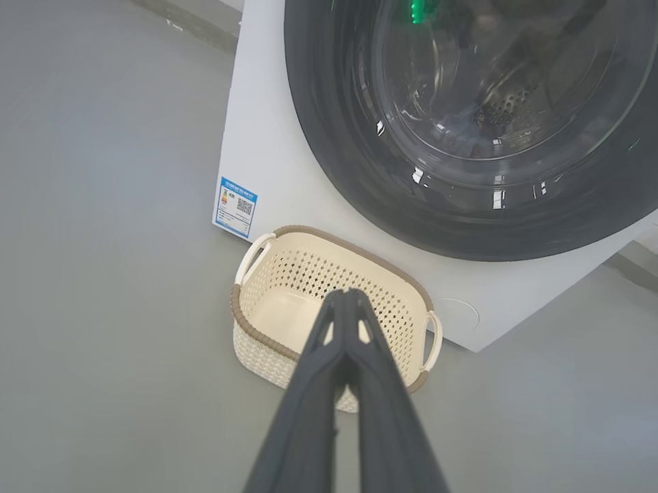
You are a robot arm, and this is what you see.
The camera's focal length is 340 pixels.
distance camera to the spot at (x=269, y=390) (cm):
48.0
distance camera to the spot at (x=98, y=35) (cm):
91.1
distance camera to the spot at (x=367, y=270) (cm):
56.2
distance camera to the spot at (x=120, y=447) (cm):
38.3
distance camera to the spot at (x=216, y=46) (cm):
105.0
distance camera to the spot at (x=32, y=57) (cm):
77.9
